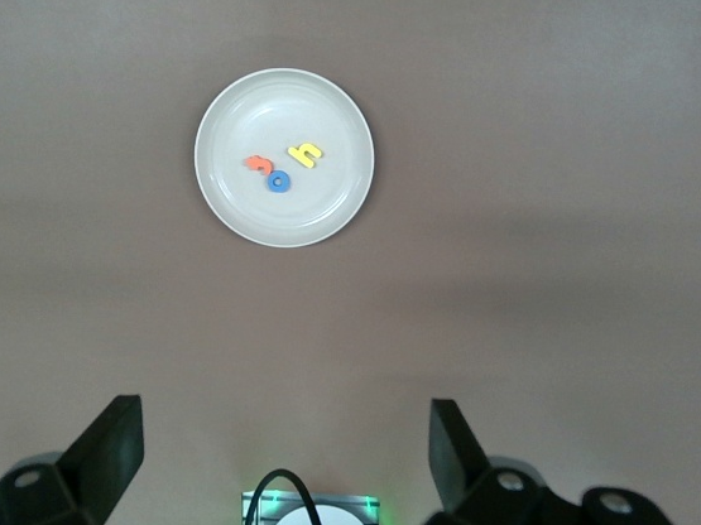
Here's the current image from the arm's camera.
(1) What horizontal-and-vertical displacement aligns the gripper with the plate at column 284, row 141? Report lengths in inches.
Solution: left by 1.1 inches; up by 4.5 inches
